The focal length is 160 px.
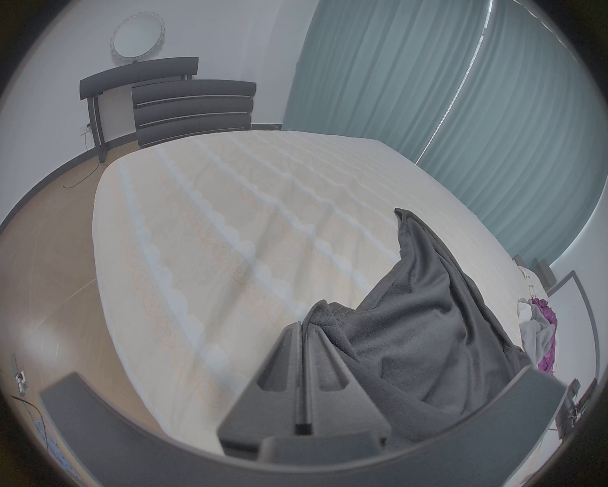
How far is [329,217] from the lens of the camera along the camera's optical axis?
0.751 feet

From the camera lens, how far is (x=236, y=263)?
0.145 meters

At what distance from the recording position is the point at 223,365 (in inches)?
3.66

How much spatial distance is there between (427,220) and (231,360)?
1.522ft

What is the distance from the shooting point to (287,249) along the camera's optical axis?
17.4 centimetres

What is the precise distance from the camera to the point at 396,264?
20.6 cm

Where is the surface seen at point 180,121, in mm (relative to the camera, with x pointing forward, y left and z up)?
(1026, 1088, 1082)

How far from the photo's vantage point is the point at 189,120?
108.0cm

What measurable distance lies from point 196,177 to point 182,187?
0.104 feet

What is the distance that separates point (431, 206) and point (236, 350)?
2.007ft

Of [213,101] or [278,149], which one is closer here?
[278,149]

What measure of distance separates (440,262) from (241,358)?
28.2 centimetres

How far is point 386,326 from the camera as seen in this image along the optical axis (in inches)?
5.16

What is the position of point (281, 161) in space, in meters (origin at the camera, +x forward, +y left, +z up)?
(0.307, 0.044, 0.164)

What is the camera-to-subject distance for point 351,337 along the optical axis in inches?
4.58

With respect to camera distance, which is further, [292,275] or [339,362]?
[292,275]

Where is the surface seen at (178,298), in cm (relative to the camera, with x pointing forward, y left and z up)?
(11.0, 10.1, -4.5)

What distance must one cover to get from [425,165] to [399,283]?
1.523 m

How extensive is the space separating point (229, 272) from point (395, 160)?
0.916 meters

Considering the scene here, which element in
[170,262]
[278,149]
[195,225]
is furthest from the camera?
[278,149]

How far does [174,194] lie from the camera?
0.573 ft

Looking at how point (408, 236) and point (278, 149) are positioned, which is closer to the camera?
point (408, 236)

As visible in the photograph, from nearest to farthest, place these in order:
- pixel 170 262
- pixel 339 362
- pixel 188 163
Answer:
pixel 339 362 → pixel 170 262 → pixel 188 163
